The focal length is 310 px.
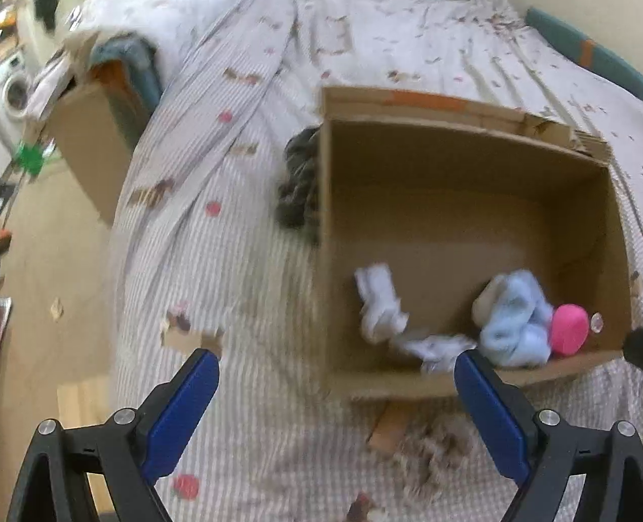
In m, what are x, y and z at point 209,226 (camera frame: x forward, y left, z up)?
(0.340, 0.128, 0.040)

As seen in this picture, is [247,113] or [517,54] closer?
[247,113]

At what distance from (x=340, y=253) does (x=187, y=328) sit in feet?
0.530

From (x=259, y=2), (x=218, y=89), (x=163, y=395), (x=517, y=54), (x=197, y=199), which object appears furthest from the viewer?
(x=517, y=54)

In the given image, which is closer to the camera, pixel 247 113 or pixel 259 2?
pixel 247 113

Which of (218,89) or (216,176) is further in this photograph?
(218,89)

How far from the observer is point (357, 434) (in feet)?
0.701

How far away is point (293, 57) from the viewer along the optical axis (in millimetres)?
622

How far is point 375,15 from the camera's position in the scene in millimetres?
794

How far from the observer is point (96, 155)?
2.079ft

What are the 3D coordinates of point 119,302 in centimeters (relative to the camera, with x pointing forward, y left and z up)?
(31.9, 24.5, -4.9)

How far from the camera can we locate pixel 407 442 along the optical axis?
209 mm

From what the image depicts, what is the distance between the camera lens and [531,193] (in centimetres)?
28.3

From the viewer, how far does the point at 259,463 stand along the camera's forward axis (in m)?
0.208

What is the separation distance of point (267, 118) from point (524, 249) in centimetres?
41.8

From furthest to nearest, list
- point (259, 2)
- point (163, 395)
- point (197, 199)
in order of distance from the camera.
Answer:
1. point (259, 2)
2. point (197, 199)
3. point (163, 395)

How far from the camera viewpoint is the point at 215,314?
0.923ft

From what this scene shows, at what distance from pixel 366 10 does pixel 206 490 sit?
1229 millimetres

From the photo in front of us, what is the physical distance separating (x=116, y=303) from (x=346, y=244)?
0.931 feet

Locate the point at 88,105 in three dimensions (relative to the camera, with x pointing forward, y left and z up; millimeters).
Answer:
(504, 543, 359)

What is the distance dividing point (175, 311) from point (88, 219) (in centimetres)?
113.5

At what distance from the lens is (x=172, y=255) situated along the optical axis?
12.51 inches

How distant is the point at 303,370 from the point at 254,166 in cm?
27.1
